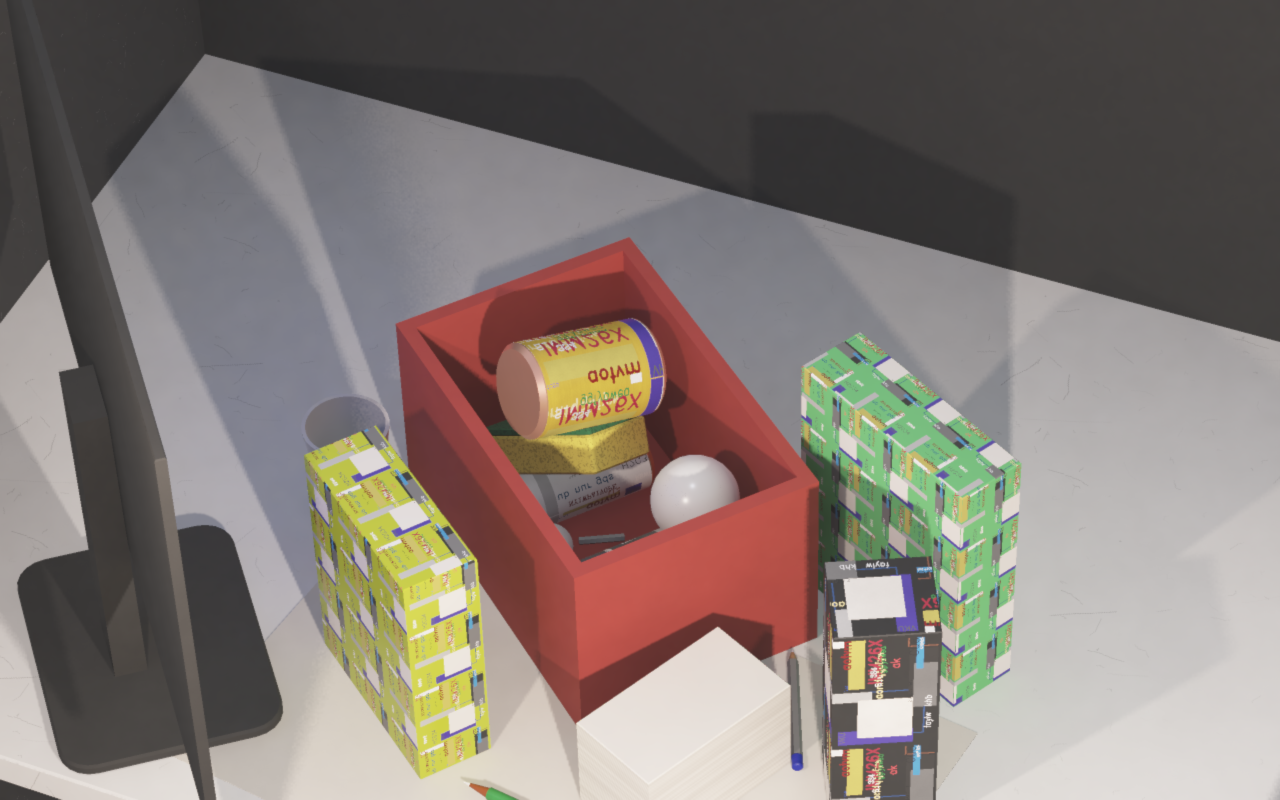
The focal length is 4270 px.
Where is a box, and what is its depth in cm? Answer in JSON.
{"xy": [399, 601], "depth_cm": 301.5}
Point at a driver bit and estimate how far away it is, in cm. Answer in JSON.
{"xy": [601, 539], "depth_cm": 330.0}
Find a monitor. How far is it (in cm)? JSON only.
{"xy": [120, 510], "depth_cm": 309.0}
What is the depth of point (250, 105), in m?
3.685
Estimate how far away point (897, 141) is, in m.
3.470
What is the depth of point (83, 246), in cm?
290.2
